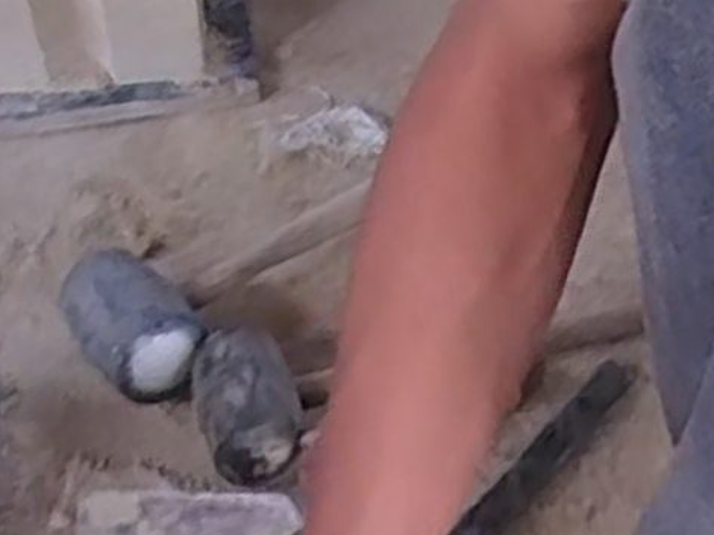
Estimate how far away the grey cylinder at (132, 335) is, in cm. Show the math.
Edge pixels: (68, 271), (187, 389)
Physical span ~ 10.7 cm
Apparent span = sqrt((187 - 68)**2 + (389 - 271)**2) = 168 px
Focal length ~ 1100 px
Distance from the camera = focal length * physical span / apparent span = 1100 * 10.7 / 168 = 70.1 cm
